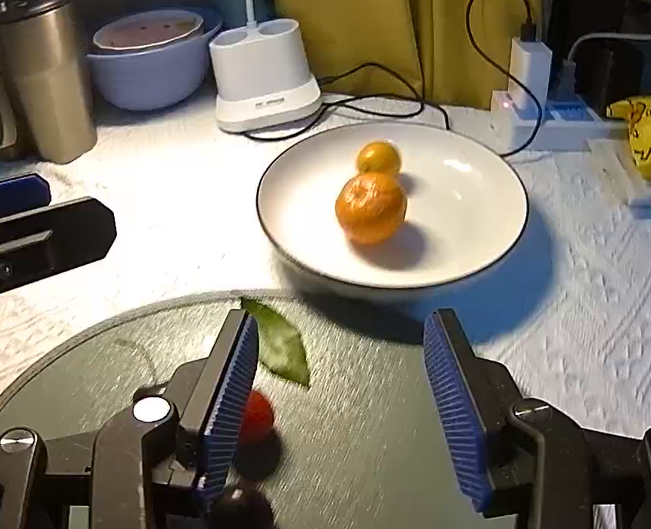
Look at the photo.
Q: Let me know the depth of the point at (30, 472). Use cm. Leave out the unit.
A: 6.0
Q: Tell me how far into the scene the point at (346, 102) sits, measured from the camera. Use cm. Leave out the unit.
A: 45.9
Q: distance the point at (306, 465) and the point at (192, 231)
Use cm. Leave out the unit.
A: 18.7
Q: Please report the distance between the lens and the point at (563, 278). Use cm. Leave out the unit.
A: 27.1
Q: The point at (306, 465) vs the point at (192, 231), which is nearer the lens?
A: point at (306, 465)
